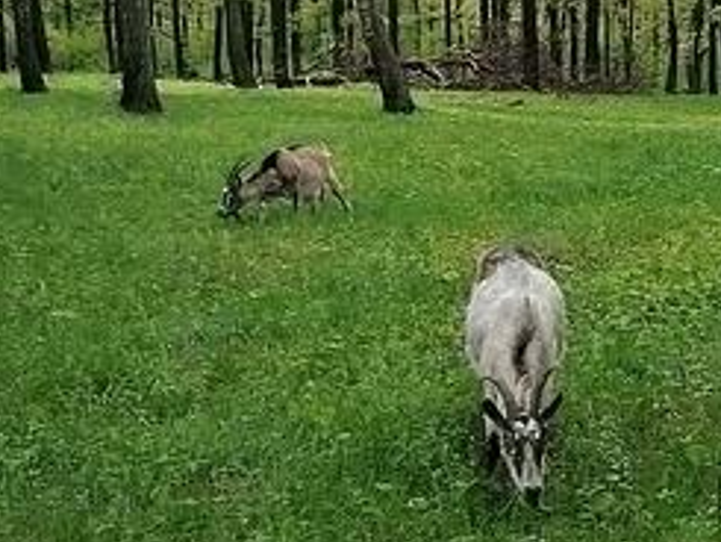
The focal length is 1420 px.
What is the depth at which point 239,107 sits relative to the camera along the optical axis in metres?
31.2

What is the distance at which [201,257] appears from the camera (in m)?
14.1

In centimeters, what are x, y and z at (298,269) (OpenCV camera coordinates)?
(-57, -1, 1365)

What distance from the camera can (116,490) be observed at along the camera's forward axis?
796 cm

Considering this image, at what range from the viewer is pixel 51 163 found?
20.3 m

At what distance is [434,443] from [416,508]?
1088 mm

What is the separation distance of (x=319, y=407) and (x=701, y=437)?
2.49 meters

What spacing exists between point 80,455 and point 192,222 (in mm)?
7717

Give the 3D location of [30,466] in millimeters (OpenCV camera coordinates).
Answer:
(-1868, 1125, 8409)

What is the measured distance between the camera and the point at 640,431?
28.8 feet

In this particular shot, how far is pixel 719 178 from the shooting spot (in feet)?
62.8

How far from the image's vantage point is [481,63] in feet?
157

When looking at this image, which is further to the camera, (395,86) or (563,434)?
(395,86)

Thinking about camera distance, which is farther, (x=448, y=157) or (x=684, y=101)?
(x=684, y=101)

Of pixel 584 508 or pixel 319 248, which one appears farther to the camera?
pixel 319 248

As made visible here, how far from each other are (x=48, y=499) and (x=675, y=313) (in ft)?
18.5

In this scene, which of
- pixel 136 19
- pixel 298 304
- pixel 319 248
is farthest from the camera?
pixel 136 19

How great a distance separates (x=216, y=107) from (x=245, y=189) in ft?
49.1

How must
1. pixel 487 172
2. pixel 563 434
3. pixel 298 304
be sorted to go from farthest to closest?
pixel 487 172 > pixel 298 304 > pixel 563 434

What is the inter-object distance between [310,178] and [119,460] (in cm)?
867

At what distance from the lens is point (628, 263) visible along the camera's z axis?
13641 mm

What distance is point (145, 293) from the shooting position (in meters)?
12.7

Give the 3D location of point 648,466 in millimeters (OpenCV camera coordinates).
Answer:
(1671, 1137, 8114)
